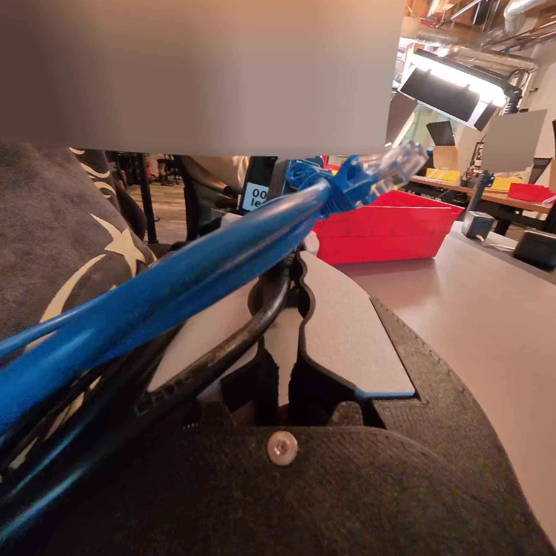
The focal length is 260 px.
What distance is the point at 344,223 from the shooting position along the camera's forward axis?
1.271ft

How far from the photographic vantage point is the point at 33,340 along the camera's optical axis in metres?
0.115

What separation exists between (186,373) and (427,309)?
0.346 m

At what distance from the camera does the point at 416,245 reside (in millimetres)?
468

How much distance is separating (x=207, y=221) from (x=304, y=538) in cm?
117.4

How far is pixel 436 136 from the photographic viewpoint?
250.8 centimetres

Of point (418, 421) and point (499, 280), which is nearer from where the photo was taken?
point (418, 421)

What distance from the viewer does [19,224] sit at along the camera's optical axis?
14.4 cm

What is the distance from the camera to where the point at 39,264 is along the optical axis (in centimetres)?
14.3

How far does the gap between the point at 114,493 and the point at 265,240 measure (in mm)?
55

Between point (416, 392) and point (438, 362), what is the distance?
0.045ft

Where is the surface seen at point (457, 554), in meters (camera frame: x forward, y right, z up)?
(0.039, 0.027, -0.041)

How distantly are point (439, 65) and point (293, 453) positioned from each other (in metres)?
1.030

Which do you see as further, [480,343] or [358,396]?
[480,343]

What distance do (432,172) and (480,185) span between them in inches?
92.66

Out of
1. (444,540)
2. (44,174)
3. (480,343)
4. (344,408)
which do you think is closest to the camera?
(444,540)

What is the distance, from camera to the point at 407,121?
1047mm

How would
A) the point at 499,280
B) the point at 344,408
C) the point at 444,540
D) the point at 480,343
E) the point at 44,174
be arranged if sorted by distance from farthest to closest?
the point at 499,280 > the point at 480,343 > the point at 44,174 > the point at 344,408 > the point at 444,540

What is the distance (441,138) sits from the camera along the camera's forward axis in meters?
2.463

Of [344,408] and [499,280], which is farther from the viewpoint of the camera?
[499,280]

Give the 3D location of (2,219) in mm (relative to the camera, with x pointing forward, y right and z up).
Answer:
(138, -145, 31)

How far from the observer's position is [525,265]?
523 millimetres

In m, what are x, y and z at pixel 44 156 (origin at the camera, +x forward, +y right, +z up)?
(0.181, -0.162, 0.085)
